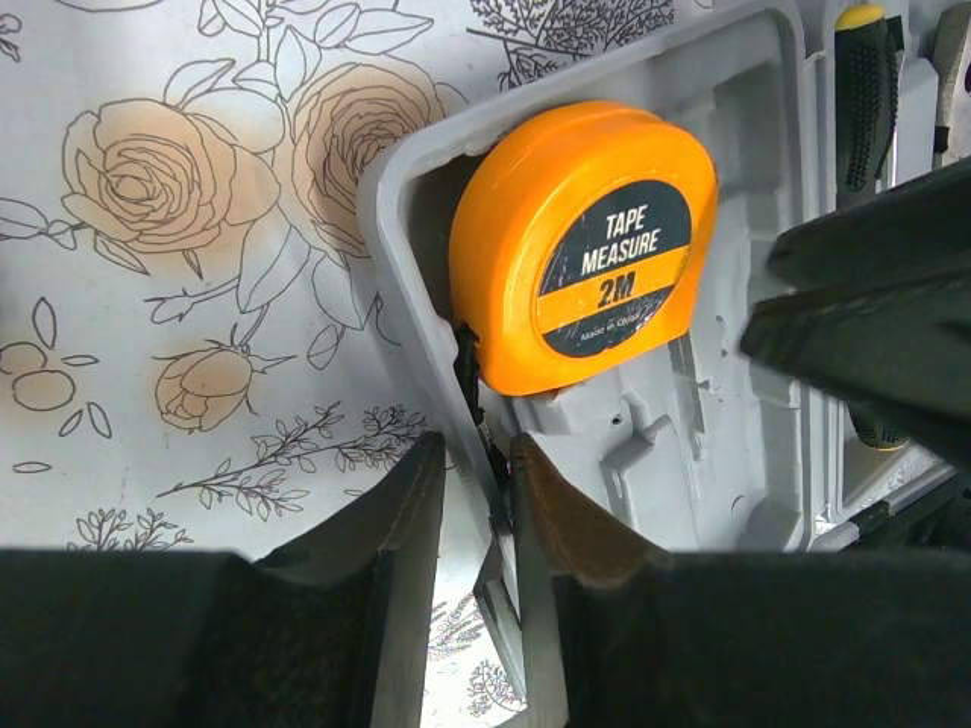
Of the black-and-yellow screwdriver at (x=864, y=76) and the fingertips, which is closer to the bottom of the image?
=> the fingertips
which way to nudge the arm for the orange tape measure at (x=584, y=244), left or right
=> right
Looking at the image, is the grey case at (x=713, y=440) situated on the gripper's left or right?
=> right
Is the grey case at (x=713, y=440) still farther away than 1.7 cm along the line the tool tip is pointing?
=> yes
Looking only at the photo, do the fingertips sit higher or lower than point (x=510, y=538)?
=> higher
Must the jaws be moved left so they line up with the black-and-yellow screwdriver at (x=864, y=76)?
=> no
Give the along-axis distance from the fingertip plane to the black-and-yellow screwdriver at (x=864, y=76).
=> roughly 7.9 cm
